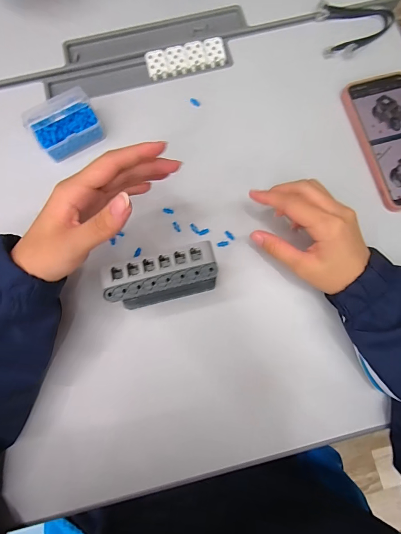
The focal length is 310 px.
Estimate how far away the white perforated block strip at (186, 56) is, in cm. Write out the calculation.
Opposite edges: (146, 67), (225, 49)
Real size ≈ 10.4 cm
Size in pixels = √((225 - 146)² + (67 - 49)²) = 81 px
Distance from the camera = focal length · real size / size in pixels = 310 · 10.4 / 81 = 39.8 cm
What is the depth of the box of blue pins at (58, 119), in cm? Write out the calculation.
Opposite edges: (36, 140), (93, 110)
Real size ≈ 7.5 cm
Size in pixels = √((93 - 36)² + (140 - 110)²) = 64 px
Distance from the camera = focal length · real size / size in pixels = 310 · 7.5 / 64 = 36.3 cm
